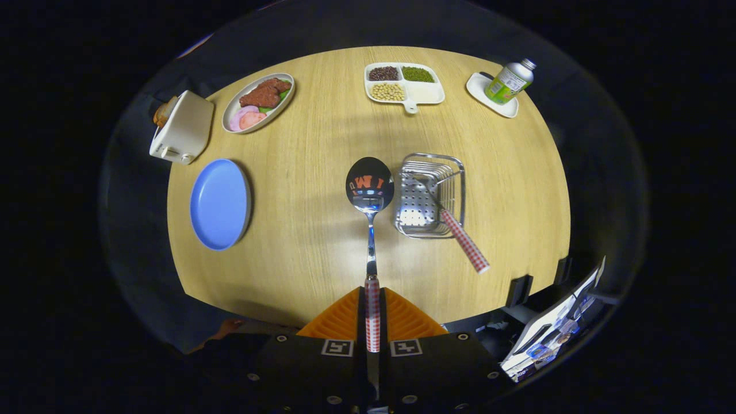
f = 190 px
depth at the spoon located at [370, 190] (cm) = 14.5
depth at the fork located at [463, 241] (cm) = 16.1
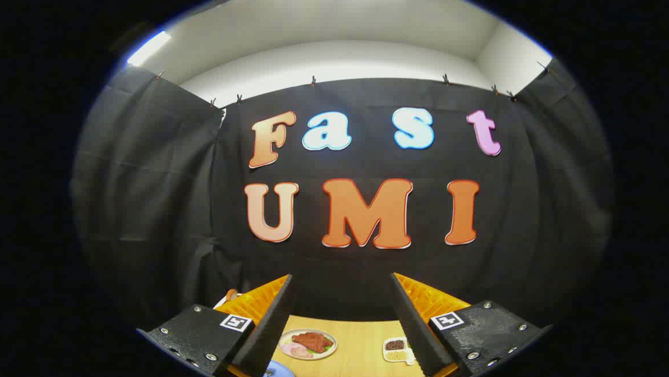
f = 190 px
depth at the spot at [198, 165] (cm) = 86.1
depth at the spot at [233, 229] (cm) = 88.6
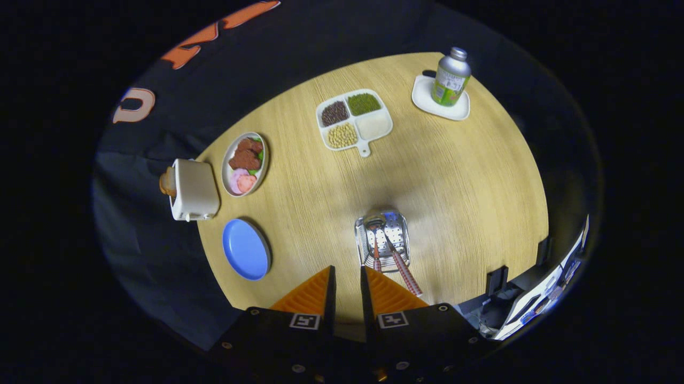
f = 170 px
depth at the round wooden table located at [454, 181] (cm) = 29.6
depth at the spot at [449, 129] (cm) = 29.4
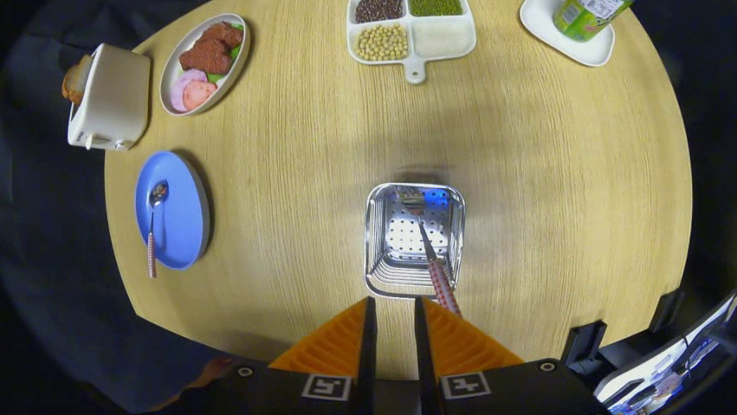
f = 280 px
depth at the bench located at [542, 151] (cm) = 26.8
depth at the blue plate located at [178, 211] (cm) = 39.3
